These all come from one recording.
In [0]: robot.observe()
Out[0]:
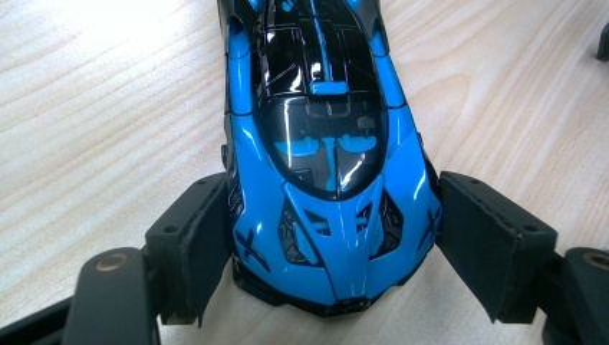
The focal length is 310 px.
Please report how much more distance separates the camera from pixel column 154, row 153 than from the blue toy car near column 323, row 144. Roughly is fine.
4 cm

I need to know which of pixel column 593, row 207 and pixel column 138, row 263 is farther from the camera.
Pixel column 593, row 207

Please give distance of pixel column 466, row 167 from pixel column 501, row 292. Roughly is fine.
8 cm

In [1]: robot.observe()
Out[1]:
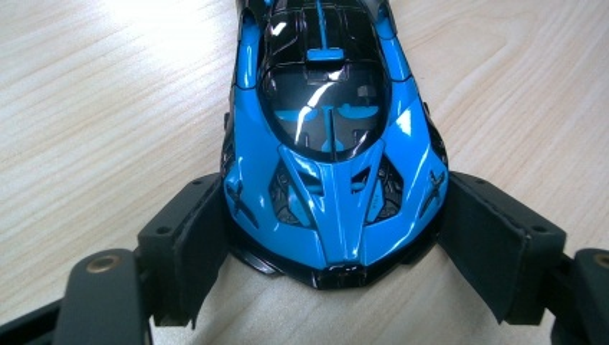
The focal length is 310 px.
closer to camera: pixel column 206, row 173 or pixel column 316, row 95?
Pixel column 316, row 95

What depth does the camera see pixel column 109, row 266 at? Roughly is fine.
6 cm

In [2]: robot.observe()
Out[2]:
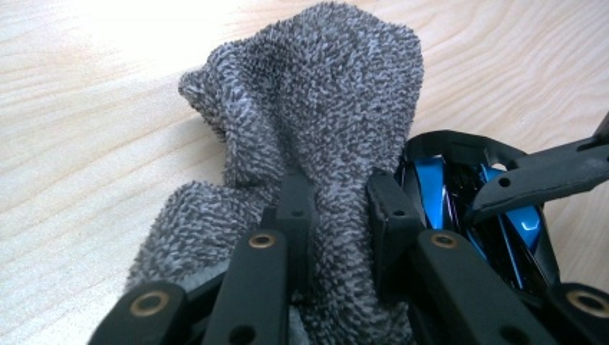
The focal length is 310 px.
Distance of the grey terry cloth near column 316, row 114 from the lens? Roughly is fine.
8 cm

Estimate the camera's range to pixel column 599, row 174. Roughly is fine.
9 cm

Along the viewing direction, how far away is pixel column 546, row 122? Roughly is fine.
20 cm

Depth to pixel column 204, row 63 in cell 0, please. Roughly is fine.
14 cm

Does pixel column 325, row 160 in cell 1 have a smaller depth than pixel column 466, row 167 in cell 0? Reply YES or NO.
YES

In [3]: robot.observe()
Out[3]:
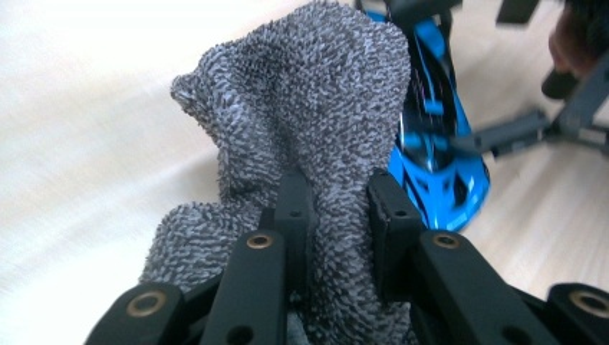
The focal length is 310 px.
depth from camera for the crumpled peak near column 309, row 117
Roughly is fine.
8 cm

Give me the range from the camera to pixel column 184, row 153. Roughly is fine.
15 cm

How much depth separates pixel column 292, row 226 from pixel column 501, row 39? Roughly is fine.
20 cm

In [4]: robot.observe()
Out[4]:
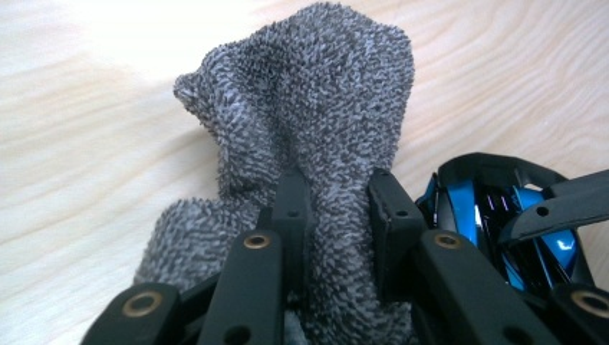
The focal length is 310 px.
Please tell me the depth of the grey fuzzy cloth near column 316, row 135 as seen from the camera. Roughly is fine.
8 cm

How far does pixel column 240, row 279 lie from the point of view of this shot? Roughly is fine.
5 cm

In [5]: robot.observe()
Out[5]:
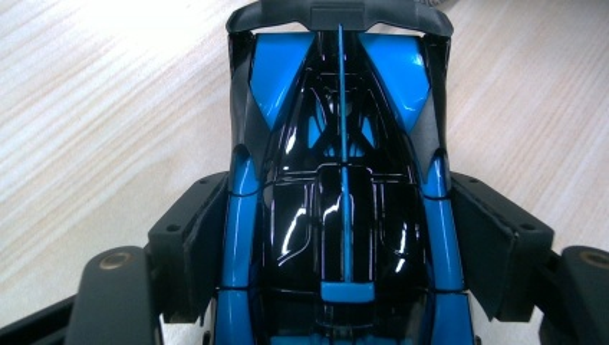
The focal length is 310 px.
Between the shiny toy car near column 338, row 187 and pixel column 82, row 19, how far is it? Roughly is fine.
14 cm

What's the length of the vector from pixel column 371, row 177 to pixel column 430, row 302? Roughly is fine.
3 cm

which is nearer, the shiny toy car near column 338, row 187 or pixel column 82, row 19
The shiny toy car near column 338, row 187

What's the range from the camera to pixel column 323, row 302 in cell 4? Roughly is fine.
7 cm

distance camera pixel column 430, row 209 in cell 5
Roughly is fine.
8 cm

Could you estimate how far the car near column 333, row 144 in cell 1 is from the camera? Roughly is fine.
8 cm

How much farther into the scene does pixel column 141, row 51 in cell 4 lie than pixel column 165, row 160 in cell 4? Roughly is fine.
2 cm

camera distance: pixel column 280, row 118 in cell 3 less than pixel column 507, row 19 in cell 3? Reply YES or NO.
YES

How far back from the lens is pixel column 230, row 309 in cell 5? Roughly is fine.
7 cm

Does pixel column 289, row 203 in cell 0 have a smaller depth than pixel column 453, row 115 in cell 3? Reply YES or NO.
YES

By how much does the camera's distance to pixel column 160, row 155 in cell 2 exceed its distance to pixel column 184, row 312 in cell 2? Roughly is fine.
7 cm

